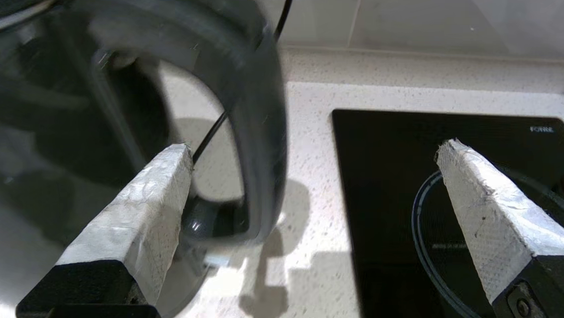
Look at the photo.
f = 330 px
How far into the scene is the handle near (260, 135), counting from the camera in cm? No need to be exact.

Looks like 11cm.

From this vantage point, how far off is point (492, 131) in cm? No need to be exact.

The camera is 40cm from point (492, 131).

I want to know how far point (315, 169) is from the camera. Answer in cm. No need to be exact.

Estimated at 34cm.

